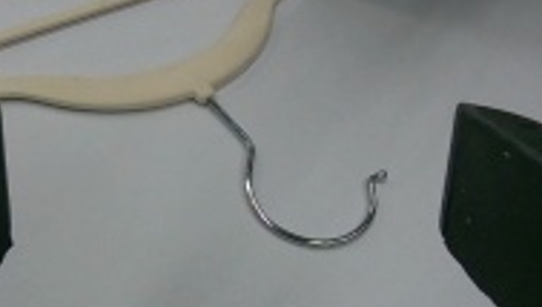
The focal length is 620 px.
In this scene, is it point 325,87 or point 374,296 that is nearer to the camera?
point 374,296

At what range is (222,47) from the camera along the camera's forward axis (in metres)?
0.273

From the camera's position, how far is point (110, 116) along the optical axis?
237 millimetres

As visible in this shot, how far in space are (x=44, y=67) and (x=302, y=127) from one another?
0.358 ft

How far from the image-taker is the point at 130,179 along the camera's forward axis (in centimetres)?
22.1

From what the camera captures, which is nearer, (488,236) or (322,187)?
(488,236)

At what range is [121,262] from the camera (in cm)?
20.1

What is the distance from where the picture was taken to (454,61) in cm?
29.8

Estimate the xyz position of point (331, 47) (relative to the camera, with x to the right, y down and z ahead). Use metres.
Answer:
(0.027, -0.049, 0.289)

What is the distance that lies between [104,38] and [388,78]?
126 millimetres

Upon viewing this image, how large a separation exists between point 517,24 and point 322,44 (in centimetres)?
10.7

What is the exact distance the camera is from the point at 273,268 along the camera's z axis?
0.212 m

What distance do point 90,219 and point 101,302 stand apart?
0.099ft

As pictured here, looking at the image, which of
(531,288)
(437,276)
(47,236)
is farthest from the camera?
(437,276)

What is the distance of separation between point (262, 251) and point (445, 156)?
0.296 feet

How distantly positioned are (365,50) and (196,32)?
0.257ft

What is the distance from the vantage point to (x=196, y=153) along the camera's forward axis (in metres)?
0.234

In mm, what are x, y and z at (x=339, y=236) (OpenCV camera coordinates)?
(23, 28, 224)

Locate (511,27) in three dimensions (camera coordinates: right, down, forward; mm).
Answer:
(118, -64, 325)

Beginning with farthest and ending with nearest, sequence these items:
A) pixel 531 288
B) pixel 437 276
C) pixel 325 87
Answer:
pixel 325 87
pixel 437 276
pixel 531 288

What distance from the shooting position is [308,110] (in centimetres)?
26.0

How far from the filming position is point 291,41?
285 millimetres

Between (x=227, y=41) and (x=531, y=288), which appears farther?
(x=227, y=41)
